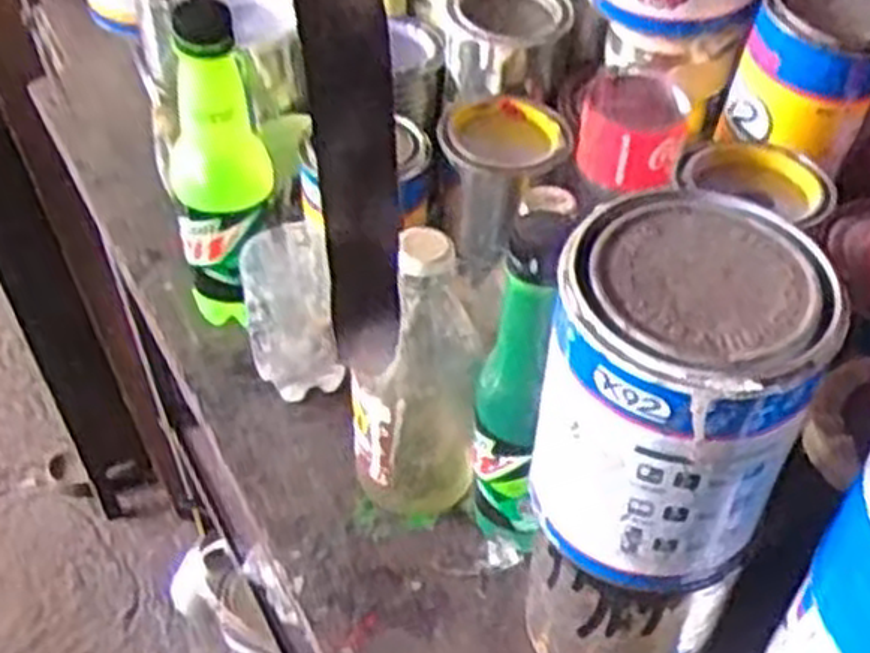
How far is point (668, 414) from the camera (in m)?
0.391
